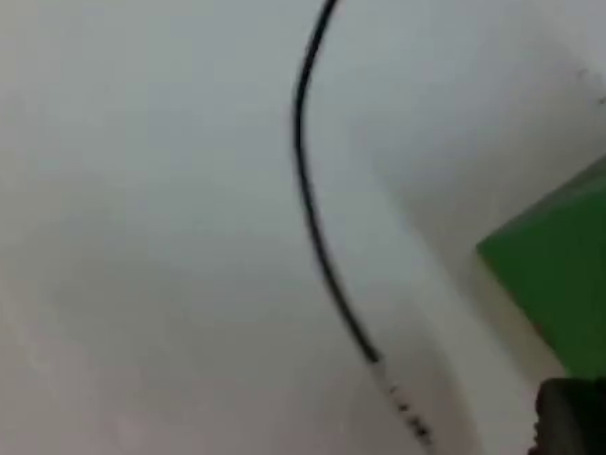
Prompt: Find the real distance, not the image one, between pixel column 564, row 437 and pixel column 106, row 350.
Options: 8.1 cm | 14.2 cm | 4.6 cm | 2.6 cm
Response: 8.1 cm

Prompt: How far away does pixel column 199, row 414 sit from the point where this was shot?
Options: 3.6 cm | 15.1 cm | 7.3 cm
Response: 15.1 cm

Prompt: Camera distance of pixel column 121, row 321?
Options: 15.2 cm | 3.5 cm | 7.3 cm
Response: 15.2 cm

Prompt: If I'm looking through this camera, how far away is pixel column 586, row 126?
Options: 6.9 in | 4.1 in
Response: 6.9 in

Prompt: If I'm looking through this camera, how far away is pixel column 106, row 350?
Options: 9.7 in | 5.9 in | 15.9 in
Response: 5.9 in

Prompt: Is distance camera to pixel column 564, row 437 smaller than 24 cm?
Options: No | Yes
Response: Yes

